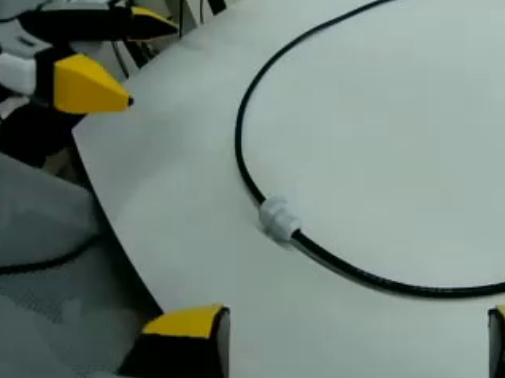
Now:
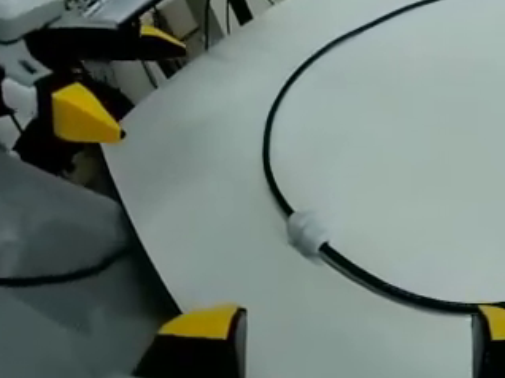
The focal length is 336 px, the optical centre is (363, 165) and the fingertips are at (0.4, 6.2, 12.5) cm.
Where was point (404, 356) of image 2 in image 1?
[379, 342]
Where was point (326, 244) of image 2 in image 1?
[298, 231]
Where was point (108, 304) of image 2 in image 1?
[83, 292]
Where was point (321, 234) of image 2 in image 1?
[293, 221]
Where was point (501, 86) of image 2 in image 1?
[472, 80]
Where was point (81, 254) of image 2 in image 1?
[55, 243]
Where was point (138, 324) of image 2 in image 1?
[113, 312]
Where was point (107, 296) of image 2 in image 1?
[80, 283]
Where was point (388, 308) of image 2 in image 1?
[361, 295]
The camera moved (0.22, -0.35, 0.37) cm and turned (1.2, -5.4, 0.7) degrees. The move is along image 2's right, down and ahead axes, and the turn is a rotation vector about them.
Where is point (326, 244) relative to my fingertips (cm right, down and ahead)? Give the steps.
Same point in image 1: (298, 231)
Lens distortion: small
Corrected for the turn = (298, 231) rotated by (-1.2, 5.4, -0.7) degrees = (331, 238)
Parallax in y = 238 - 244 = -6 px, too small to triangulate
Depth by eye ≈ 23.2 cm
Right of the camera ≈ -2.6 cm
Down from the camera ≈ 5.6 cm
Offset = (right, down, depth) - fingertips = (-2.6, 5.6, 23.2) - (0.4, 6.2, 12.5) = (-3.0, -0.6, 10.7) cm
If I closed now, would that point be between the fingertips? no
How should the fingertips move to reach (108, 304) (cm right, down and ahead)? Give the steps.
Same point in image 1: (83, 292)
Lens distortion: too large to triangulate
Depth by eye ≈ 19.6 cm
Right of the camera ≈ -20.5 cm
Down from the camera ≈ 11.2 cm
Offset = (right, down, depth) - fingertips = (-20.5, 11.2, 19.6) - (0.4, 6.2, 12.5) = (-20.9, 5.0, 7.1) cm
If I closed now, would that point be between the fingertips? no
